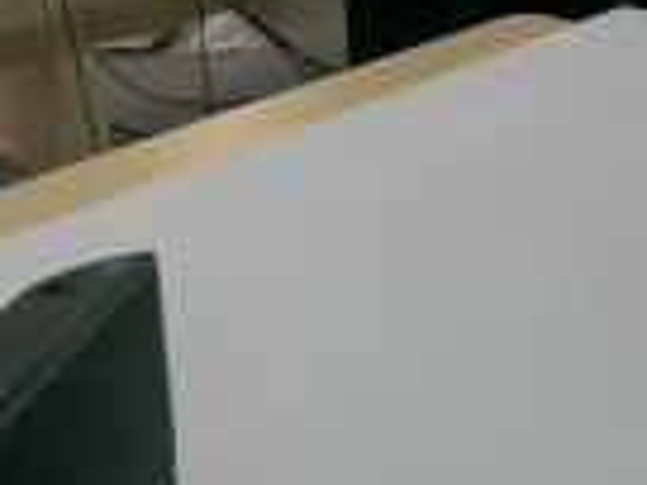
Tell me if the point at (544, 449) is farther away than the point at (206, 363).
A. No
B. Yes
A
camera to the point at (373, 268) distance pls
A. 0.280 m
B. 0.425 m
B
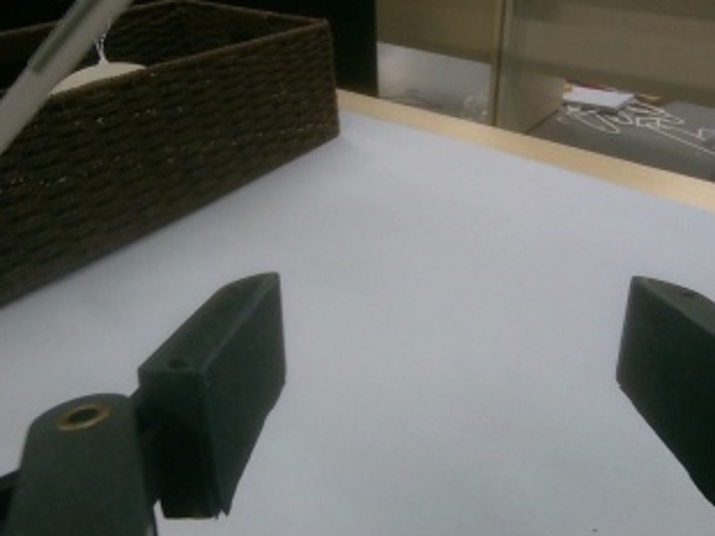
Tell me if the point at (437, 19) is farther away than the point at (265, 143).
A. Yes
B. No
A
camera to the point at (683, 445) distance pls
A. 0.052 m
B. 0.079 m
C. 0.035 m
B
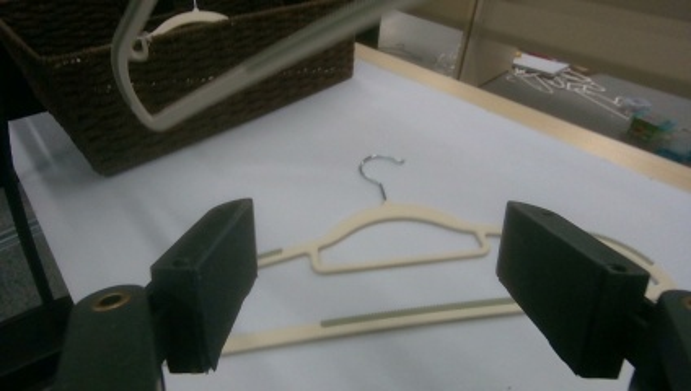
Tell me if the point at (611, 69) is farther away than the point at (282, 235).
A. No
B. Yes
B
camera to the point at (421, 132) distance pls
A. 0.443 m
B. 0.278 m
A
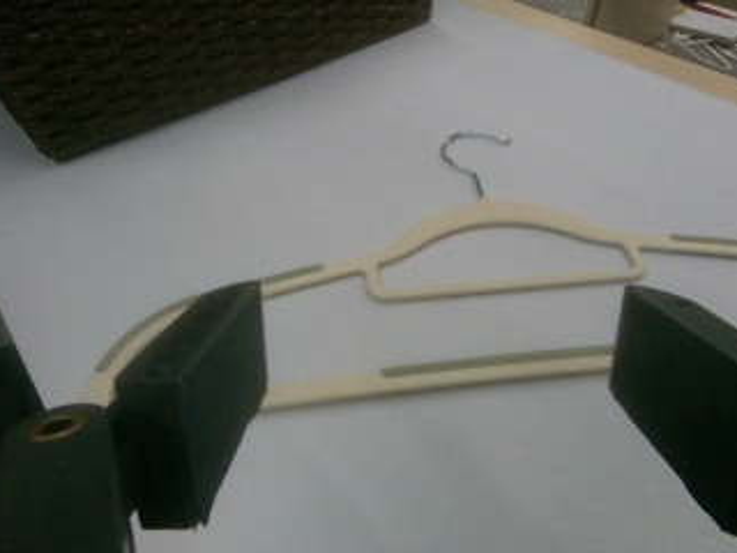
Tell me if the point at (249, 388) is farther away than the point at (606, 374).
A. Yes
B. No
B
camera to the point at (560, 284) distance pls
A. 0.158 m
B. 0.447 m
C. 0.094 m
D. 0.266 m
D
